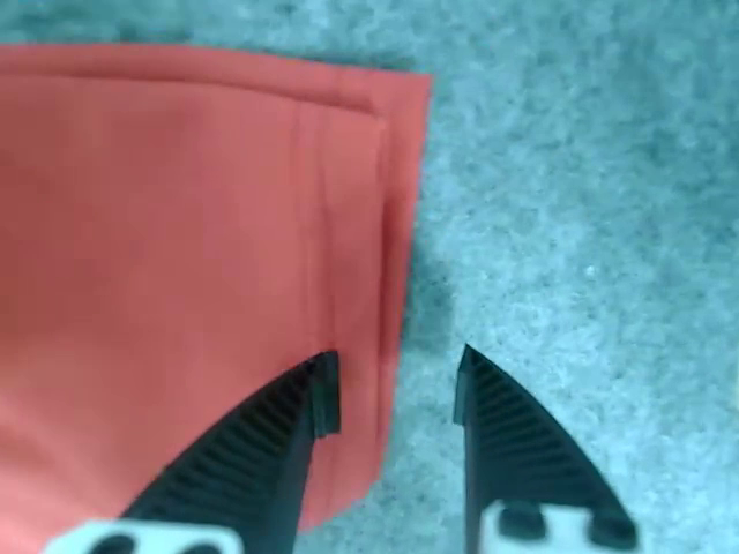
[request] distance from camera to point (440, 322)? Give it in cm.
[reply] 13.5 centimeters
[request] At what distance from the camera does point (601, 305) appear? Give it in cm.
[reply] 13.2 centimeters
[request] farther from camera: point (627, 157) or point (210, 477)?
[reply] Point (627, 157)
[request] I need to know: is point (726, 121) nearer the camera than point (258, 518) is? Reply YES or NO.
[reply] NO
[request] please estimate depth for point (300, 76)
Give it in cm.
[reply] 11.5 centimeters
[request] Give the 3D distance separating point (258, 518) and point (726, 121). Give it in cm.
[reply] 12.5 centimeters
